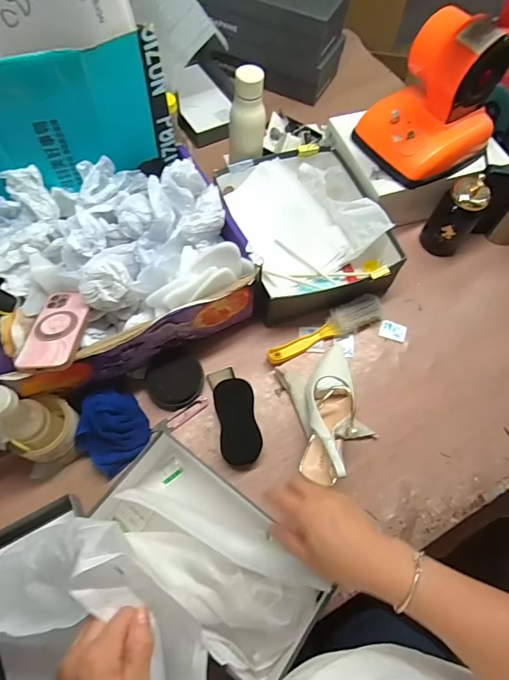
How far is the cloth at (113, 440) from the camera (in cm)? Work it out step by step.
Edges: (83, 399), (136, 457)
Actual span across the view ≈ 11.7 cm
Span in pixels = sqrt((136 - 83)^2 + (457 - 399)^2) = 79 px
Focal length ≈ 420 px
Depth = focal length * actual span / span in pixels = 420 * 11.7 / 79 = 62.2 cm
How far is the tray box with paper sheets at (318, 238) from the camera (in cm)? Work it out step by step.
Edges: (273, 155), (326, 310)
Actual span across the view ≈ 30.9 cm
Span in pixels = sqrt((326 - 273)^2 + (310 - 155)^2) = 164 px
Depth = focal length * actual span / span in pixels = 420 * 30.9 / 164 = 79.1 cm
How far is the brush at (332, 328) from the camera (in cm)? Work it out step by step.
Edges: (267, 355), (381, 305)
Actual span across the view ≈ 21.7 cm
Span in pixels = sqrt((381 - 267)^2 + (355 - 305)^2) = 124 px
Depth = focal length * actual span / span in pixels = 420 * 21.7 / 124 = 73.5 cm
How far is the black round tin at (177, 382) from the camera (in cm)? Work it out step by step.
Edges: (144, 382), (204, 382)
Actual span across the view ≈ 9.7 cm
Span in pixels = 204 - 144 = 60 px
Depth = focal length * actual span / span in pixels = 420 * 9.7 / 60 = 67.9 cm
